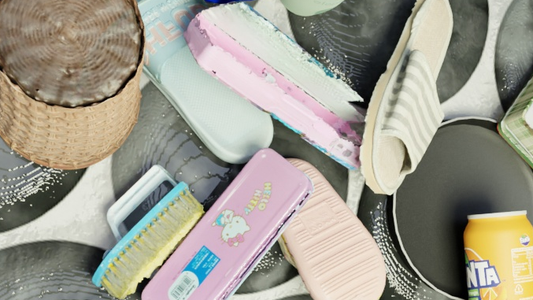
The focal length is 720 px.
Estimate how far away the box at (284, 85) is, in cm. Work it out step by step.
Endpoints: (195, 15), (361, 142)
Actual size ≈ 21.4 cm
Size in pixels = √((361 - 195)² + (142 - 15)²) = 209 px
Depth = focal length × actual size / size in pixels = 720 × 21.4 / 209 = 73.7 cm
